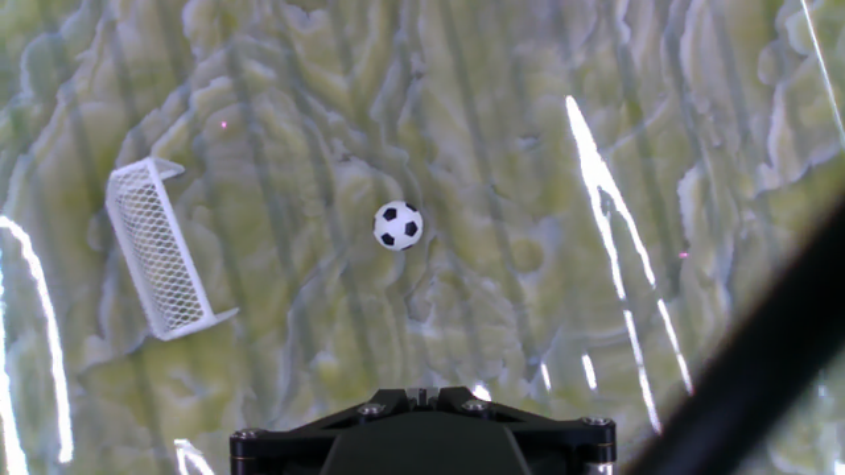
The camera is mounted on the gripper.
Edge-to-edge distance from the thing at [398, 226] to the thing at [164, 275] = 0.10 m
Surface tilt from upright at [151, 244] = 83 degrees
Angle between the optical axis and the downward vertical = 2 degrees
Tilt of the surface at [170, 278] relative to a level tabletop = 26 degrees
